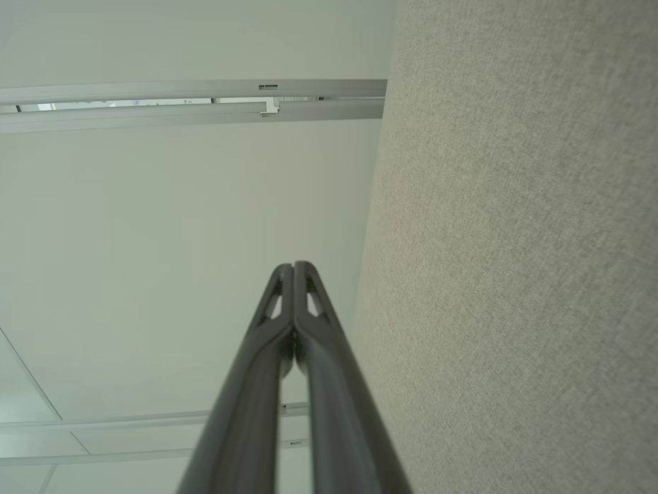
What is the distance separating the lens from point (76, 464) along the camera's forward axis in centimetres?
109.2

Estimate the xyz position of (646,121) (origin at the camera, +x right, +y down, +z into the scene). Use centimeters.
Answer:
(10.5, -4.2, 12.4)

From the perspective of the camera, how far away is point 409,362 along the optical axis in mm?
322

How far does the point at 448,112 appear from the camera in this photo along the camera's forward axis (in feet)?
0.79

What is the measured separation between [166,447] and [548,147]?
53.94 inches

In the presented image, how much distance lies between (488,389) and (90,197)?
0.78 meters

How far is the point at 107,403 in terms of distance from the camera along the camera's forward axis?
1032mm

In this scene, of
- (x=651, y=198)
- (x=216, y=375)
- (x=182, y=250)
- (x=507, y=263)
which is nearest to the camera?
(x=651, y=198)

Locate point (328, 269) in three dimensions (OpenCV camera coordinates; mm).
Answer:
(-2, 58, 908)

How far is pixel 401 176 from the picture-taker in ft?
1.08

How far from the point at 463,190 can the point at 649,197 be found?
106 mm

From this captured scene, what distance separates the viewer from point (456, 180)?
9.24 inches

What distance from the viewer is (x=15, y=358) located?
851mm

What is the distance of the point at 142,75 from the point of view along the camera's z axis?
1.994 ft

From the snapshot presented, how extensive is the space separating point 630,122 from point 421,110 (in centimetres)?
16.9

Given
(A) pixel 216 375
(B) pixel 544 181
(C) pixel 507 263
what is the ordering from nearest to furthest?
(B) pixel 544 181, (C) pixel 507 263, (A) pixel 216 375

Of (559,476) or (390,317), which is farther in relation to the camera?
(390,317)

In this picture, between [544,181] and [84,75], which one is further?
[84,75]

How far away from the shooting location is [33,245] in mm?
713

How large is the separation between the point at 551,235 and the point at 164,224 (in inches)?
29.70

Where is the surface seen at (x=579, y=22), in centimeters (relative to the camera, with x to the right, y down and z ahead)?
(9.8, -8.8, 14.3)

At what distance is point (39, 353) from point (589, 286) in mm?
1211
